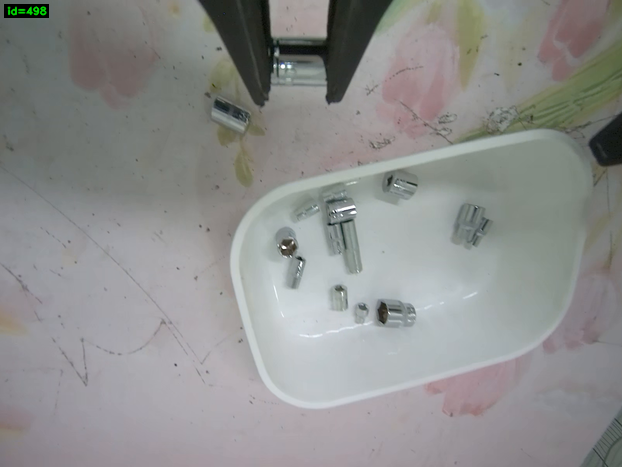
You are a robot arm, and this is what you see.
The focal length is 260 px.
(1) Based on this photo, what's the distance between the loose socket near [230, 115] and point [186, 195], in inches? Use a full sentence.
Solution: Taking depth into account, the loose socket near [230, 115] and point [186, 195] are 2.7 inches apart.
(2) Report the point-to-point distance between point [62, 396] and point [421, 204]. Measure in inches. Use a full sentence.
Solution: From point [62, 396] to point [421, 204] it is 14.8 inches.
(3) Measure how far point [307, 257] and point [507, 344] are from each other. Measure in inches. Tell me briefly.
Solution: Straight-line distance, point [307, 257] to point [507, 344]: 7.0 inches.
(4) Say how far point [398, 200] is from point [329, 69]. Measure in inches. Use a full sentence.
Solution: The 3D distance between point [398, 200] and point [329, 69] comes to 6.6 inches.
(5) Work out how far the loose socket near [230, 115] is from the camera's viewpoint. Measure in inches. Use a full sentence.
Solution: The depth of the loose socket near [230, 115] is 7.5 inches.
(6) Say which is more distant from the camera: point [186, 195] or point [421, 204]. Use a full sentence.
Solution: Comparing point [421, 204] and point [186, 195], the more distant object is point [421, 204].
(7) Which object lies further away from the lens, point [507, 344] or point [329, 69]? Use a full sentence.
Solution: For point [507, 344] versus point [329, 69], the deeper object is point [507, 344].
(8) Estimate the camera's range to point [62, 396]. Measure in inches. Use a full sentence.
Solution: Point [62, 396] appears at a camera distance of 9.4 inches.
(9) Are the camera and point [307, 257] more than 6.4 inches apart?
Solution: yep
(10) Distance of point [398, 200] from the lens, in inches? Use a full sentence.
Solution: The distance from the camera to point [398, 200] is 9.1 inches.
